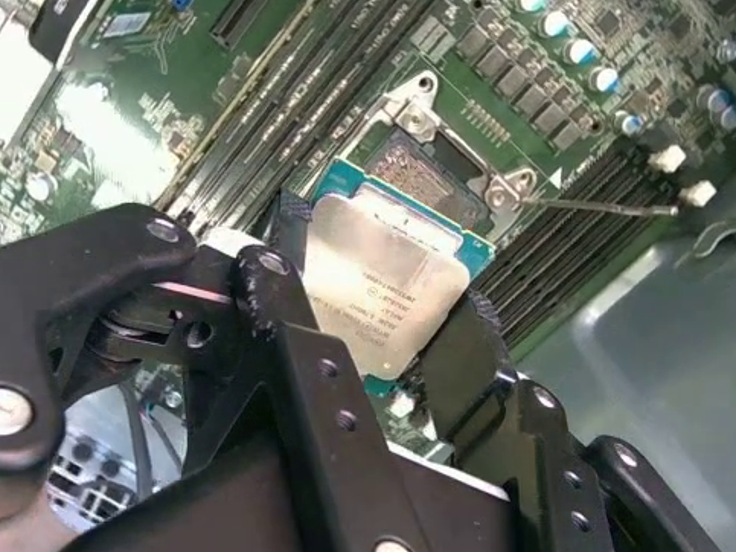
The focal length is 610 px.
the cpu at (386, 284) ↔ the socket at (439, 173) distance ... 10.7 cm.
distance camera to the socket at (439, 173) ... 24.4 cm.
point (380, 490) z-depth ... 7.1 cm.
point (32, 186) vs the cpu at (386, 284) nearer ... The cpu at (386, 284).
range to point (677, 420) ... 20.4 cm.
camera range to point (602, 58) ... 23.3 cm.
camera-to-point (272, 324) distance ... 9.5 cm.
sensor-to-point (122, 446) distance ... 31.2 cm.
